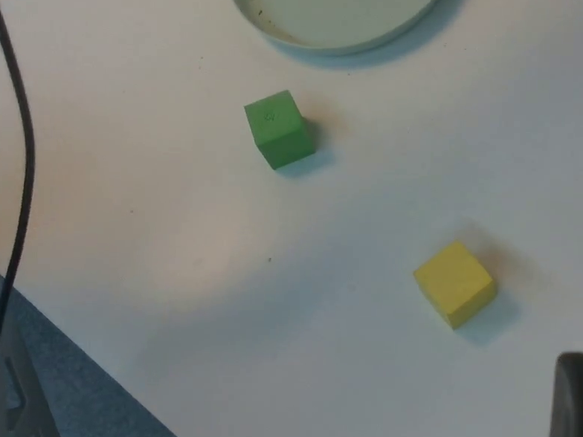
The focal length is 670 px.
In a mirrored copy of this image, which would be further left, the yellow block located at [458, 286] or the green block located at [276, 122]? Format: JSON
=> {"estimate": "the yellow block"}
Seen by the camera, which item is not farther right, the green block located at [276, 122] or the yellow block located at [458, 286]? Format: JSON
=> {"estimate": "the green block"}
